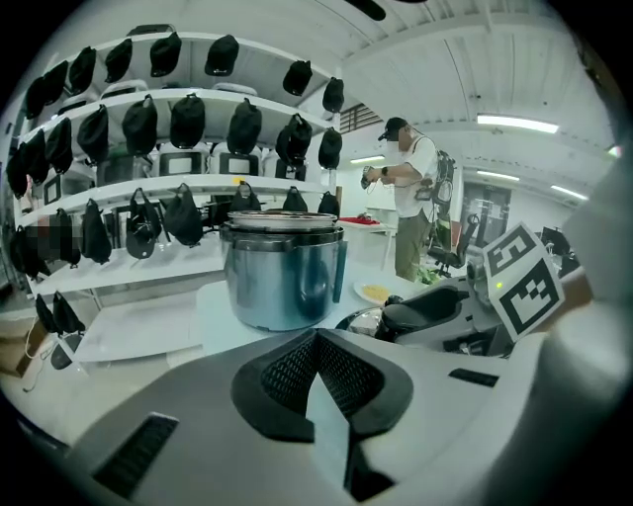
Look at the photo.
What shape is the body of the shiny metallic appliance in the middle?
Roughly cylindrical
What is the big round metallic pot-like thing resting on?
It is resting on a white table.
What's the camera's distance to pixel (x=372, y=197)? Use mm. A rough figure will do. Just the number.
3986
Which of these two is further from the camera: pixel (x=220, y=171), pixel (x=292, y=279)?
pixel (x=220, y=171)
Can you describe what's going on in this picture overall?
A wide fisheye view shows a bright indoor workspace, with gripper jaws in the foreground and a shiny, bluish metallic pot-like appliance on a white table. On the left, white shelves are lined with many black bags or cloth-like items hanging along their edges. In the background, someone in a cap and a light top stands holding something up in front of them.
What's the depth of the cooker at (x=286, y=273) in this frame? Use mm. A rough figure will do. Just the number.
212
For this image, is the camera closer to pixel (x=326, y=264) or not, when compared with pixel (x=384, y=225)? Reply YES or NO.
YES
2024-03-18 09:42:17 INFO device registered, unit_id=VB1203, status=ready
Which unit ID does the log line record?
VB1203
